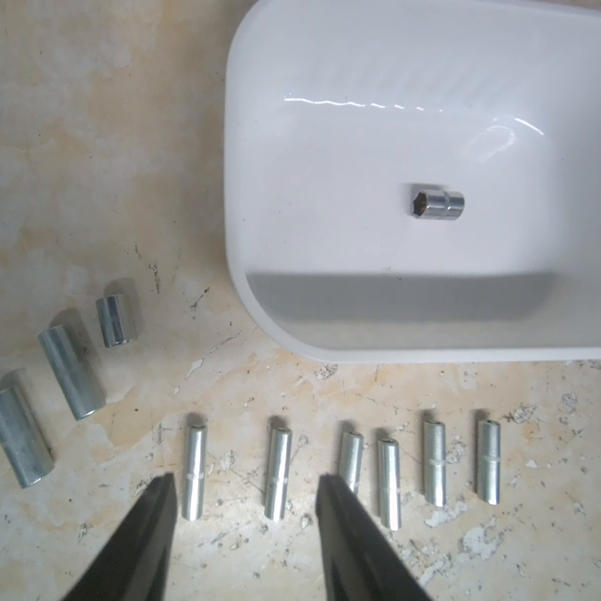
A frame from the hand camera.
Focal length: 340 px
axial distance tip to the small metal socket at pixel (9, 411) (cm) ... 6.9
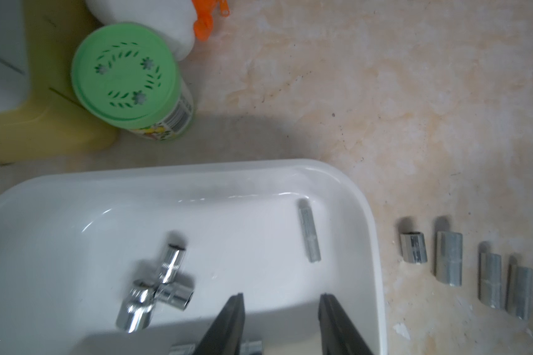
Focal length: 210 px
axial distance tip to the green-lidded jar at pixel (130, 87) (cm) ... 9.9
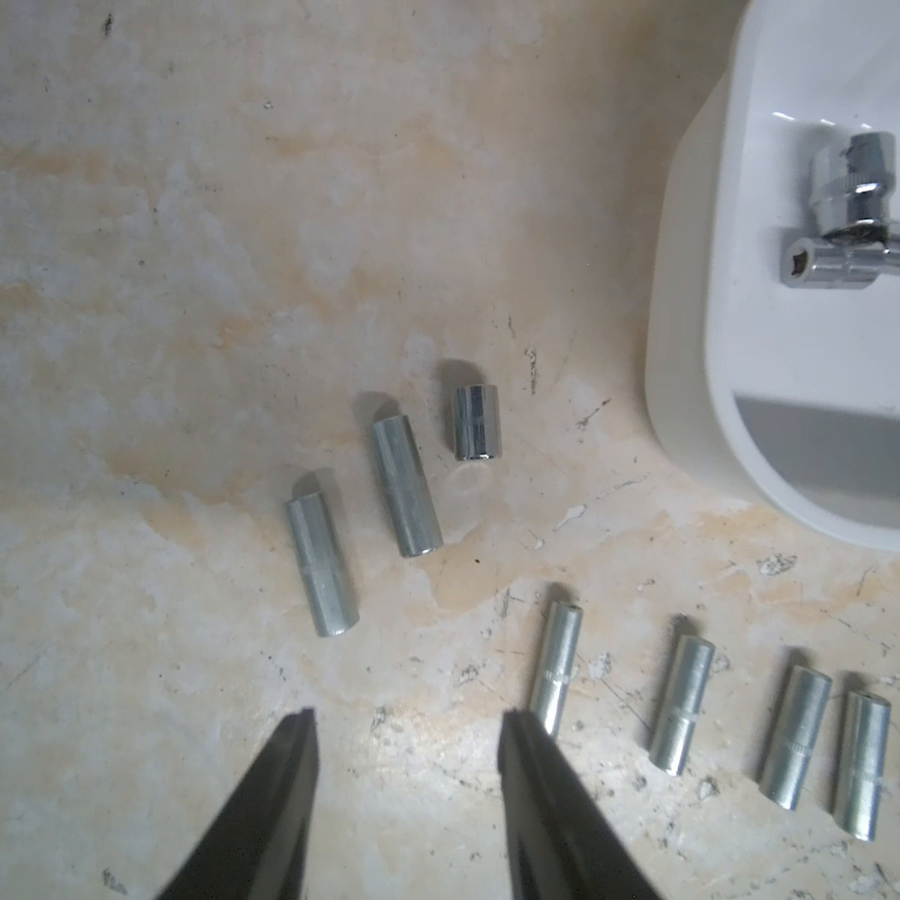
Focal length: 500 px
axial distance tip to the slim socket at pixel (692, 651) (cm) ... 7.2
